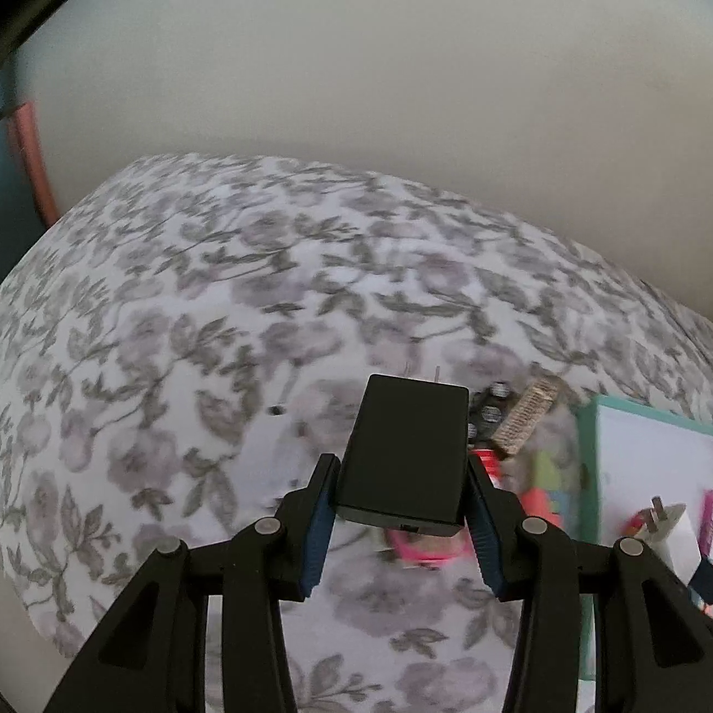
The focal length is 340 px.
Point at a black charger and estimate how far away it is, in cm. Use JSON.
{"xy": [402, 474], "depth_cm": 10.0}
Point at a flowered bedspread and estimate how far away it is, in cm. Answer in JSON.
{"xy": [165, 367], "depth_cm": 23.6}
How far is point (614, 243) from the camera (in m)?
0.43
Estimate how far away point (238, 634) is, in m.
0.04
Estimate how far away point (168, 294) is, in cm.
27.5
